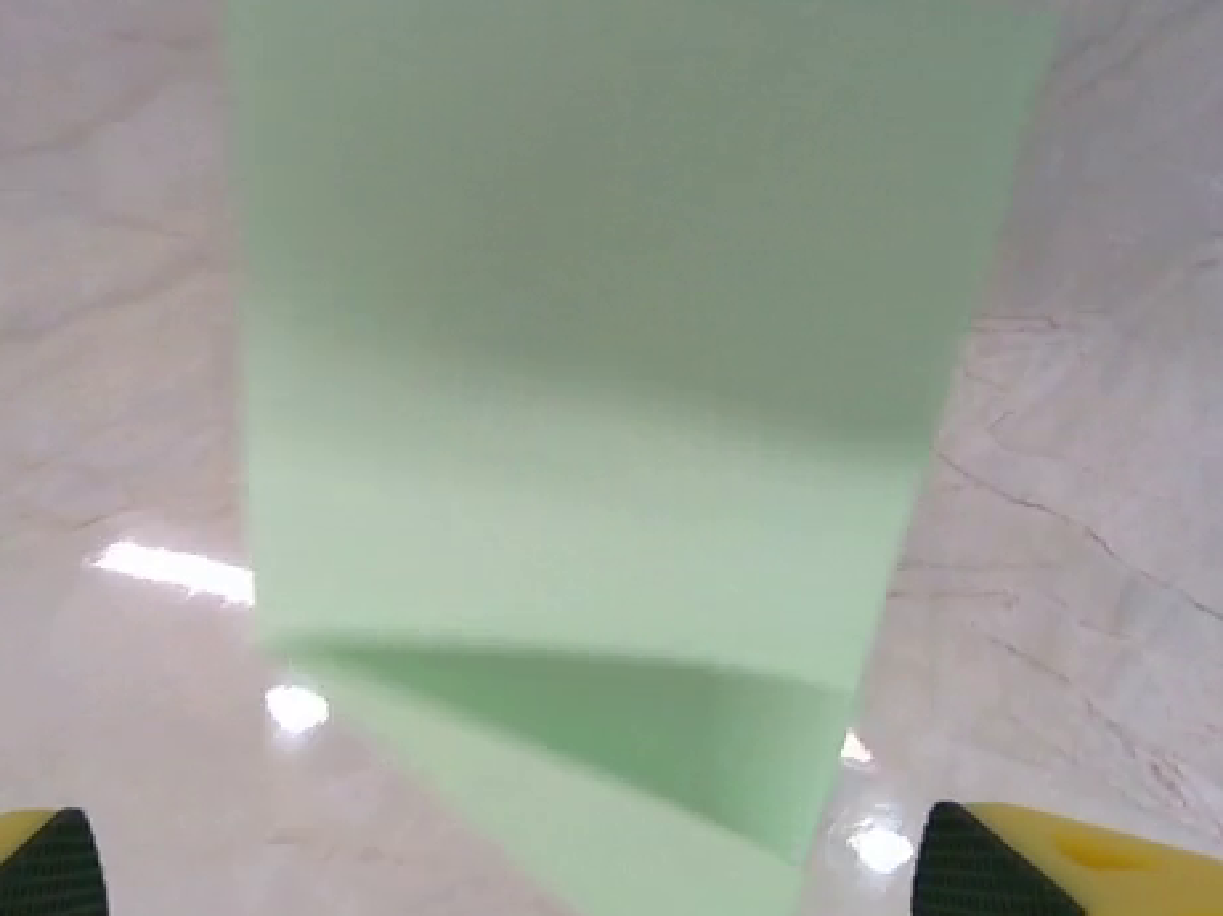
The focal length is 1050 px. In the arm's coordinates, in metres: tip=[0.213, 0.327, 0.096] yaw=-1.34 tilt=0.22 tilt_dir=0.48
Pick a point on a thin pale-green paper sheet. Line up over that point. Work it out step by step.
Thin pale-green paper sheet: at (619, 242)
Going straight down, the gripper lands at: (534, 533)
Offset right in the image ≈ 0.014 m
Offset up in the image ≈ 0.050 m
Image right, in the arm's axes = (cos(yaw), sin(yaw)) = (cos(-1.34), sin(-1.34)) = (0.229, -0.973)
Image up, in the arm's axes = (-sin(yaw), cos(yaw)) = (0.973, 0.229)
Move = offset right × image right + offset up × image up = 0.014 × (0.229, -0.973) + 0.050 × (0.973, 0.229) = (0.052, -0.002) m
Goal = tip + move = (0.213, 0.327) + (0.052, -0.002) = (0.265, 0.325) m
Distance to move = √(0.052² + (-0.002)²) = 0.052 m
Already lined up (within 0.02 m)? 0.052 ≥ 0.02, so no
